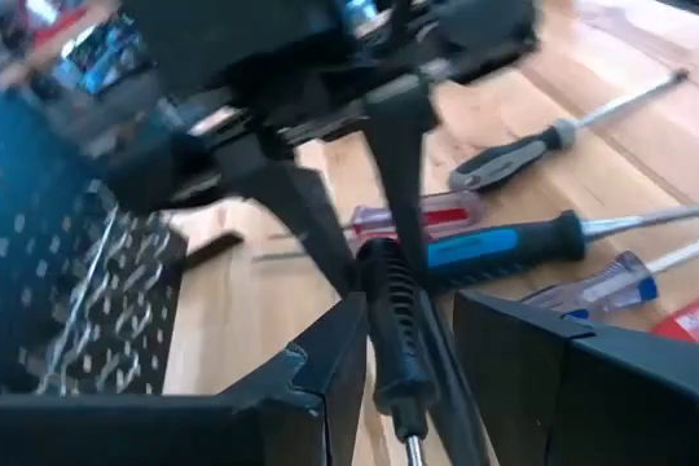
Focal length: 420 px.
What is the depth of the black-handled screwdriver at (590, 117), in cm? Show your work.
Actual size ≈ 20.8 cm
Edges: (450, 188), (686, 70)
Apparent size = √((686 - 450)² + (188 - 70)²) = 264 px
Distance from the camera = focal length × actual size / apparent size = 420 × 20.8 / 264 = 33.1 cm
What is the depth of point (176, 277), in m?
0.407
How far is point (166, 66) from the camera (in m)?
0.120
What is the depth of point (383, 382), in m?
0.134
